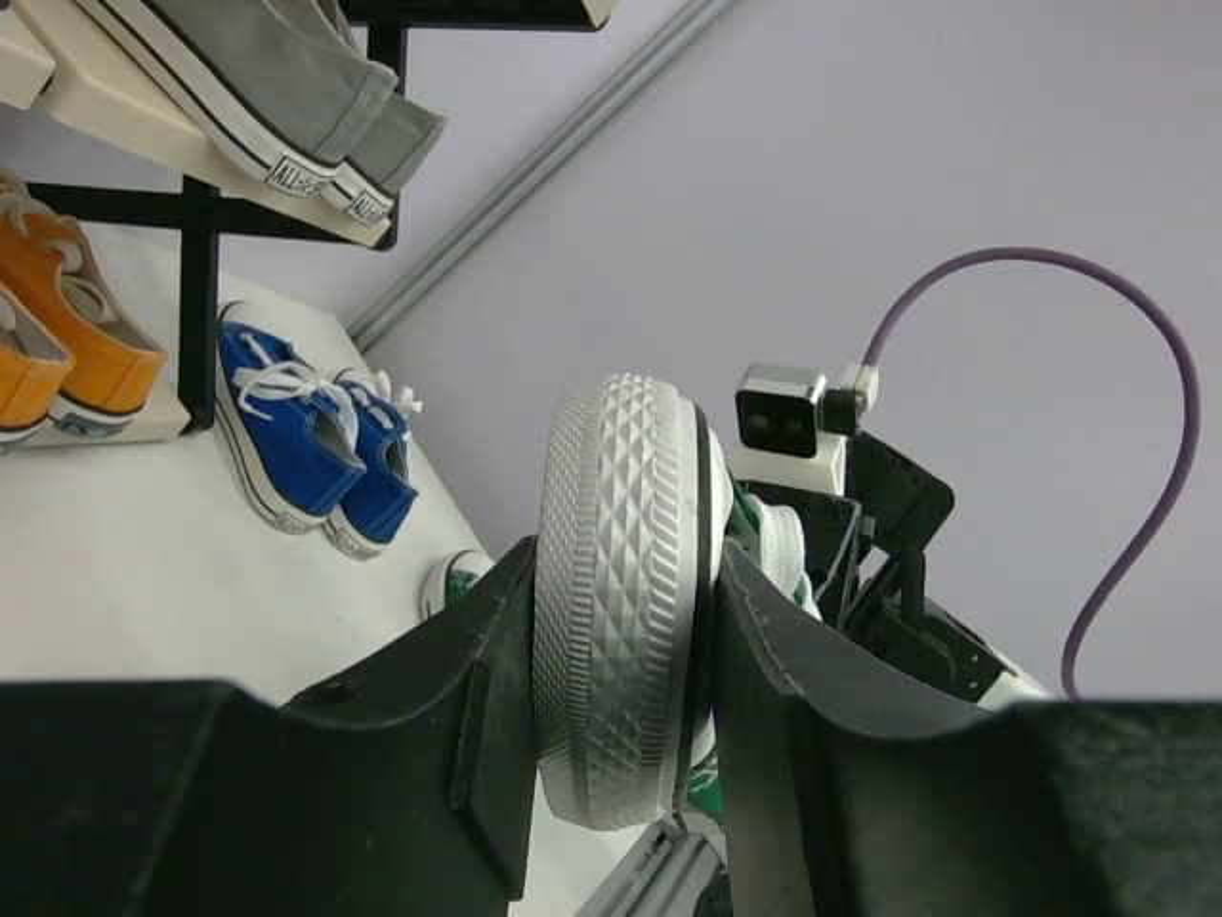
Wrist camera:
Would the placed blue shoe located at 375,507 lead if the placed blue shoe located at 375,507 and the grey shoe located at 287,100 got reeled in toward the camera together? -> no
If this photo were printed and then turned round through a half circle, which side would the outer blue shoe located at 287,419 be on, left or right? -> right
A person stands in front of the camera, facing it. Which of their hands, right or left, is nearer to the outer blue shoe located at 287,419? -> right
